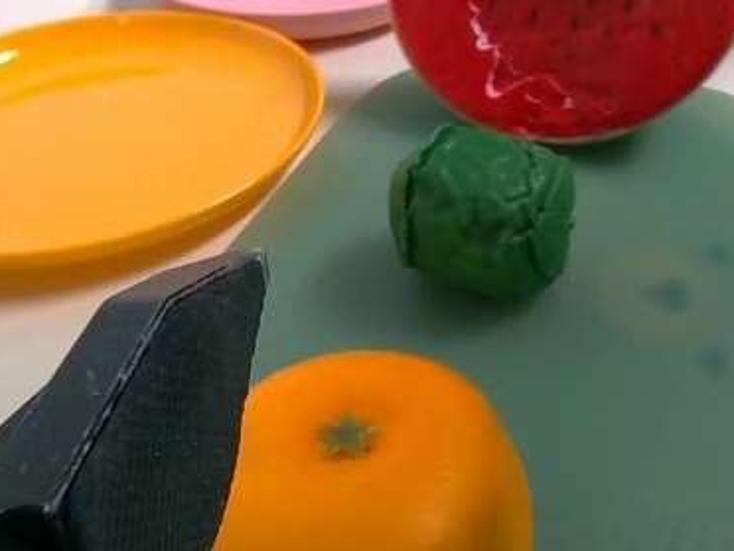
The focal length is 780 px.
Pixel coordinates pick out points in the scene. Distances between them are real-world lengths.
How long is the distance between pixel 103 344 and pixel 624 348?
0.194m

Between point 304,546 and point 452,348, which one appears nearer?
point 304,546

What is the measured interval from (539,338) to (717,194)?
0.111 m

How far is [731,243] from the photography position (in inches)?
10.63

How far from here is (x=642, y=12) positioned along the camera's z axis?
284 millimetres

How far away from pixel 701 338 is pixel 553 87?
4.87 inches

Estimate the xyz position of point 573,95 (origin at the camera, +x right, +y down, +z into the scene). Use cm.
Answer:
(8.4, -7.3, 30.4)

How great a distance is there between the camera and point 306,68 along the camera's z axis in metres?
0.363

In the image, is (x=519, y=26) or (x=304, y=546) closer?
(x=304, y=546)

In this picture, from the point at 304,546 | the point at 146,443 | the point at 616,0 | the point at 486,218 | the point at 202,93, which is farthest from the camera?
the point at 202,93

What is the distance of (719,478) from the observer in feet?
0.651

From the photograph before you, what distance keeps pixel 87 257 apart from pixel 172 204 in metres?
0.041

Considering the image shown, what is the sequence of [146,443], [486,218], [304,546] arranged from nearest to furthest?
[146,443], [304,546], [486,218]

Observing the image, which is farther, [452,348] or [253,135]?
[253,135]

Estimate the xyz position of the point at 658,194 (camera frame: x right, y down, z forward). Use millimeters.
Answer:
(115, -32, 294)

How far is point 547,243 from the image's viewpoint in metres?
0.232

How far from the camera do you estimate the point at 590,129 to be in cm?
30.4

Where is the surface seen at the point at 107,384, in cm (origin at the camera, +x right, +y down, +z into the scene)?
(-2.1, 0.9, 6.8)

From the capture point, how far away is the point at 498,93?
1.038 ft

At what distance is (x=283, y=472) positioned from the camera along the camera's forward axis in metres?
0.151

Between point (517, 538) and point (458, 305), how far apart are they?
4.17 inches

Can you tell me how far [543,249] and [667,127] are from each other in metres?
0.140

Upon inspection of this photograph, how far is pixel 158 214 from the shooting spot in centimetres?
30.2
